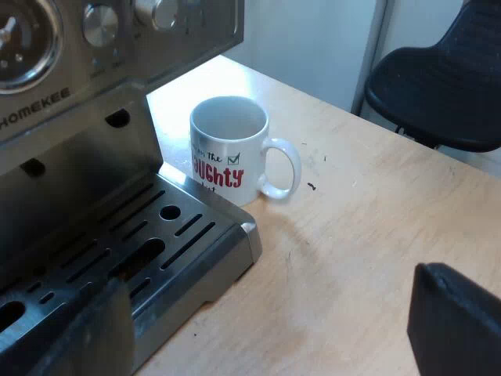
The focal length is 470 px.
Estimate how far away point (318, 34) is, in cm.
135.9
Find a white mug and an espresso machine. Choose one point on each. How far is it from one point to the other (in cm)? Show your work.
White mug: at (231, 149), depth: about 45.6 cm
Espresso machine: at (86, 168), depth: about 40.2 cm
Difference in the image plane: about 12.1 cm
Depth difference = 45.6 - 40.2 = 5.4 cm
Total distance = sqrt(difference in the image plane^2 + depth difference^2) = sqrt(12.1^2 + 5.4^2) = 13.3 cm
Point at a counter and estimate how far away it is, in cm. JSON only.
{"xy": [376, 219], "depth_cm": 52.2}
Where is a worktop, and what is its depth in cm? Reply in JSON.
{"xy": [368, 235], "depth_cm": 50.5}
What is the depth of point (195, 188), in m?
0.46
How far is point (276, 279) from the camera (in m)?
0.46
